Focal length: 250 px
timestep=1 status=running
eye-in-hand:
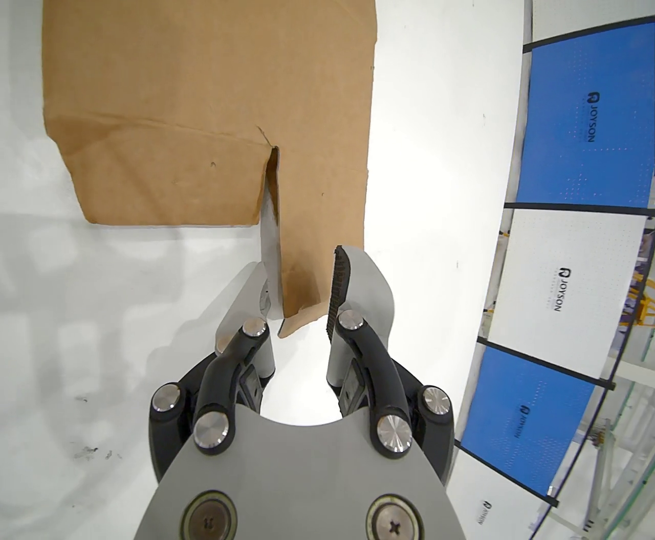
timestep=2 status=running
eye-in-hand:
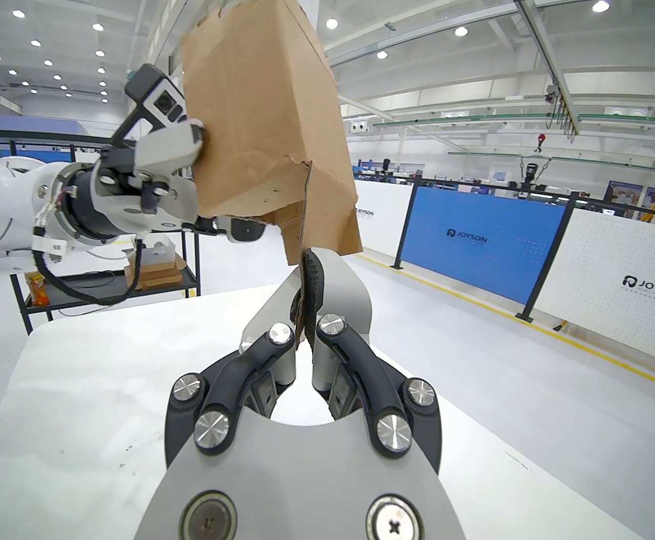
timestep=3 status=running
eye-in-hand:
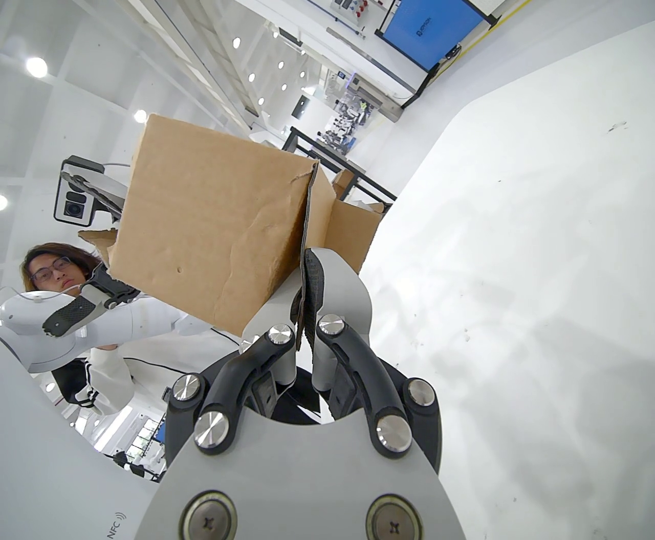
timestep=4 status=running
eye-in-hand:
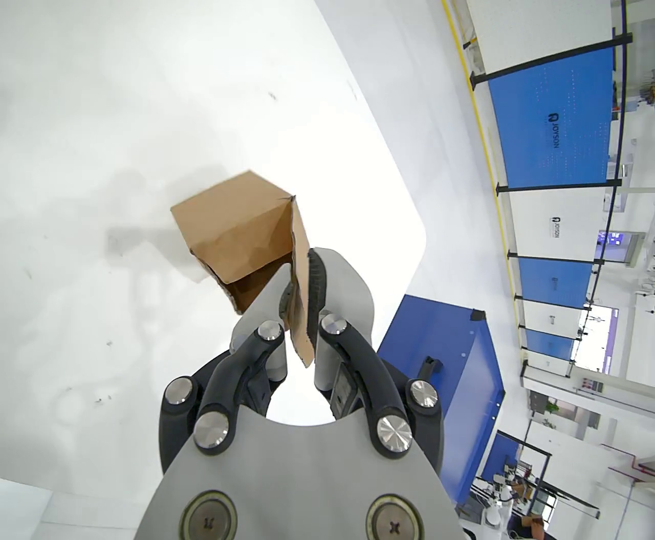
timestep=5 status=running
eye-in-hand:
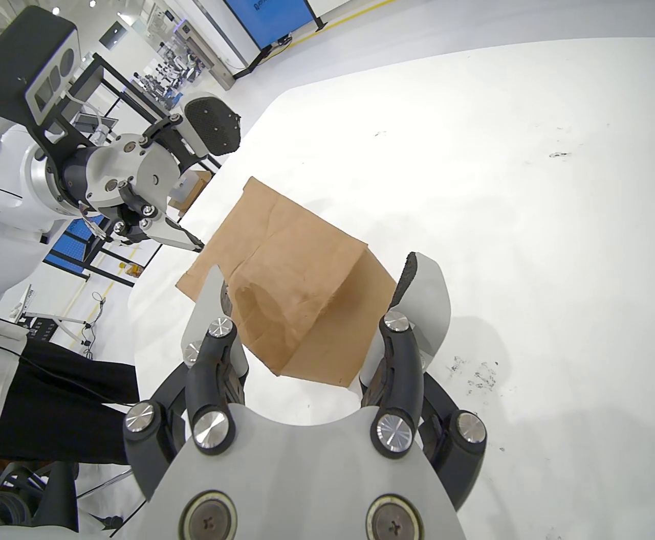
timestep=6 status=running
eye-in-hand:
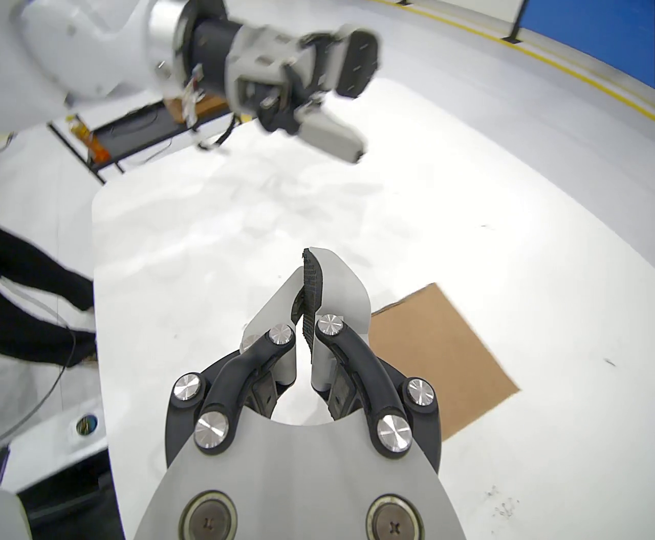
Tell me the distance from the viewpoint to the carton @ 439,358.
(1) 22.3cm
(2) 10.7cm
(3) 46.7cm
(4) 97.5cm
1
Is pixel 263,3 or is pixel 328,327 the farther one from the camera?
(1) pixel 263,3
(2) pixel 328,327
1
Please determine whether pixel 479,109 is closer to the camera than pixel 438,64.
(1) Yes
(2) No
1
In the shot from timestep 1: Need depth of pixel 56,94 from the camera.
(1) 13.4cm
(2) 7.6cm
2
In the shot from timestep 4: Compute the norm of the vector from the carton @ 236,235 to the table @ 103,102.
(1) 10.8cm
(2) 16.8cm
2
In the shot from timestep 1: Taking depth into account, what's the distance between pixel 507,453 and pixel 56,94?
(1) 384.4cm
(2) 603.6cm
1
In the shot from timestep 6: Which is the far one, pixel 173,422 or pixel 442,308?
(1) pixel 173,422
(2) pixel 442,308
2
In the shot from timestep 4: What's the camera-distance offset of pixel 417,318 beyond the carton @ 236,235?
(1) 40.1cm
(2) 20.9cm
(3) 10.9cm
1
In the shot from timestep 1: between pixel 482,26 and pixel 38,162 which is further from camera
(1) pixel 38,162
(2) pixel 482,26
2
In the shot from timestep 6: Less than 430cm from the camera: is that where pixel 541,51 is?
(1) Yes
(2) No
1
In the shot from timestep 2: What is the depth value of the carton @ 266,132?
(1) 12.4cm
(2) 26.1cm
1
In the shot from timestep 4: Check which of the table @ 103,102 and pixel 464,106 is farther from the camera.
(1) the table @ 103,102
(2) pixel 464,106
2
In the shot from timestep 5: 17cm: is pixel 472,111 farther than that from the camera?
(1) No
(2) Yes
2
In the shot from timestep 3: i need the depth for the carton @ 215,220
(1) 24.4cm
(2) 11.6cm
2
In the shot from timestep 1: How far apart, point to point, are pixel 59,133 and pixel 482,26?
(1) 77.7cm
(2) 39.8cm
2
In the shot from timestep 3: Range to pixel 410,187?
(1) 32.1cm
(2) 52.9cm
2
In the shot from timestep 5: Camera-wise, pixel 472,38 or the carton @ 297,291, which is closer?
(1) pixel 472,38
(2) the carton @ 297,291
2
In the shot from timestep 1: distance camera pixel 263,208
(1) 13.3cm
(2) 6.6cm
1
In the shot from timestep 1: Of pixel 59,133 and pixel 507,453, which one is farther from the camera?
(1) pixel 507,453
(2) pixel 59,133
1
